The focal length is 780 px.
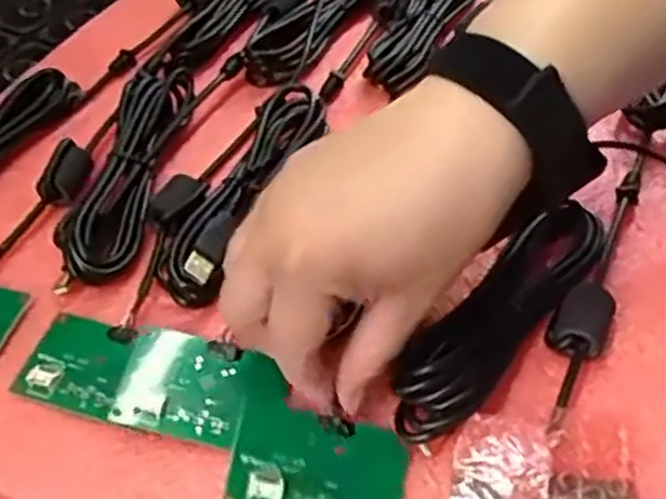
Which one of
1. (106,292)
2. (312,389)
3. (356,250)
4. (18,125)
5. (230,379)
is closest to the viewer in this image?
(356,250)

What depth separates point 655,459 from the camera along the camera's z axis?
31.6 centimetres

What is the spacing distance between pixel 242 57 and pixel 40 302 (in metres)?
0.192

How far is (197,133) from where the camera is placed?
1.490ft

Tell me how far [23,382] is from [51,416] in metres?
0.021

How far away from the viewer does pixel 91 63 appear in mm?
523

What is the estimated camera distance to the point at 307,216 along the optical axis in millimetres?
280

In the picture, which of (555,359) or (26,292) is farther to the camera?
(26,292)

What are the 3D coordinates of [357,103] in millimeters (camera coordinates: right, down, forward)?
(14, -87, 466)

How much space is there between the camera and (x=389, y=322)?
0.296 metres

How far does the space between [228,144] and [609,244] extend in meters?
0.215

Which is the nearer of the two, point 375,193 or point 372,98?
point 375,193

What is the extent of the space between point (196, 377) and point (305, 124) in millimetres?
165

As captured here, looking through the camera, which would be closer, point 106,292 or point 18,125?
point 106,292

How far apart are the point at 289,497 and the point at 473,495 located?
71mm

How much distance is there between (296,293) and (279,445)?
7.2cm

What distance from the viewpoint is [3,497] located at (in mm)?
333

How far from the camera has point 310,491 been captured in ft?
1.003

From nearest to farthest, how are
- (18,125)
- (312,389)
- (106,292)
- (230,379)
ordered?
1. (312,389)
2. (230,379)
3. (106,292)
4. (18,125)

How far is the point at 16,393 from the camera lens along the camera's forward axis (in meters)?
0.352

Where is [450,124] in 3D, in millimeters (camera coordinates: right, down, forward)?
(42, -45, 280)

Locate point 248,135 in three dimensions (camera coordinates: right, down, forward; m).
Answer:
(-0.049, -0.065, 0.447)

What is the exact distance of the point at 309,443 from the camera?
31.5 cm
